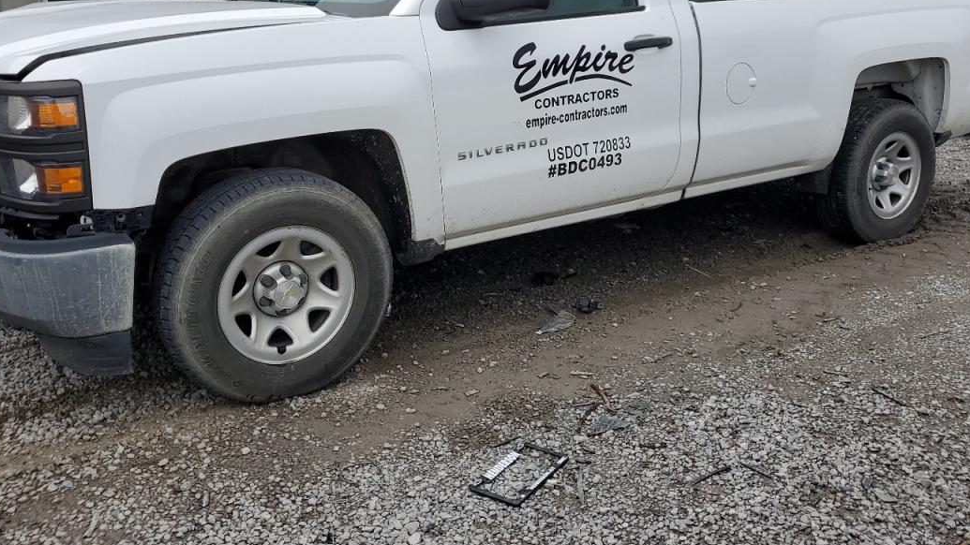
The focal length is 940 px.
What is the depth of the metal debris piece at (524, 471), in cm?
310.0
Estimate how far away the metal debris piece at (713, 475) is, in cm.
308.0
